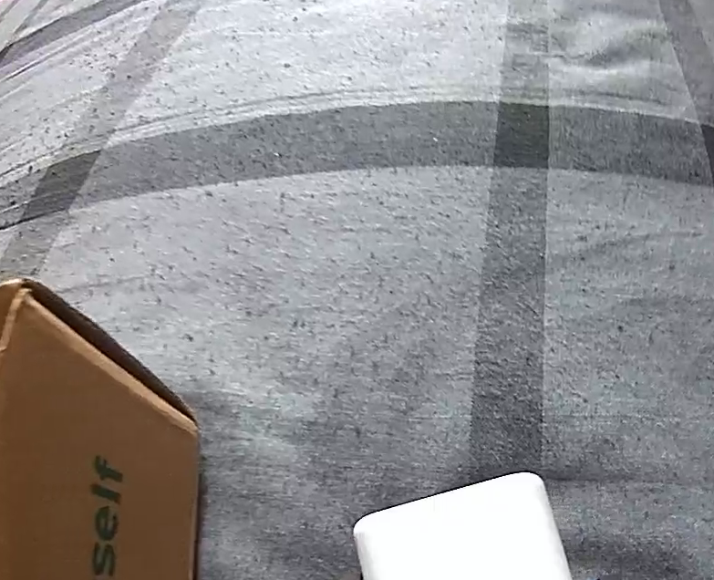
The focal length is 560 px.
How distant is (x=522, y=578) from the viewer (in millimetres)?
91

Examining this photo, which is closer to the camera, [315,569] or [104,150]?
[315,569]

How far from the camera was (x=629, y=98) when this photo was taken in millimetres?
293

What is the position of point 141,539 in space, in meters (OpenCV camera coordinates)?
(-0.077, 0.077, 0.167)

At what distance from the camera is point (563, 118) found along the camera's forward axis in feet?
0.946

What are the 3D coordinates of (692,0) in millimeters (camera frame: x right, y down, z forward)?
(241, -256, 355)

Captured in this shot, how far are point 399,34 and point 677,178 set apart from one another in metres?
0.209

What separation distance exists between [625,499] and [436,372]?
8.9 centimetres

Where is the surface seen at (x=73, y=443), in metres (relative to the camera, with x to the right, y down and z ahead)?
(-0.084, 0.038, 0.145)

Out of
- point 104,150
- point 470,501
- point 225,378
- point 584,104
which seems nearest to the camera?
point 470,501

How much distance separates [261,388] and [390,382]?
0.182 feet

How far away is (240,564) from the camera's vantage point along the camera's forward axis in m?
0.197

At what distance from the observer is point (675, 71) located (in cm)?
30.4

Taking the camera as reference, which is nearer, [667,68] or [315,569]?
[315,569]

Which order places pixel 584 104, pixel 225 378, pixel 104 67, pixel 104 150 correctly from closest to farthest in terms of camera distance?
pixel 225 378 → pixel 584 104 → pixel 104 150 → pixel 104 67

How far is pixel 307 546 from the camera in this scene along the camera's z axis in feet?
0.639

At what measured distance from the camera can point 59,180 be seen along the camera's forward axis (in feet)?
1.196

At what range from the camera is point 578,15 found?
13.80 inches

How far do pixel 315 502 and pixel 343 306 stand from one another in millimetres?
85

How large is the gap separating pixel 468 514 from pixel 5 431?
0.376 feet

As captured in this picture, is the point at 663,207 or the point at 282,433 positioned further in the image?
the point at 663,207

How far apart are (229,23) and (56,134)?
0.161 m

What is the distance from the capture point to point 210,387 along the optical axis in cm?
23.8
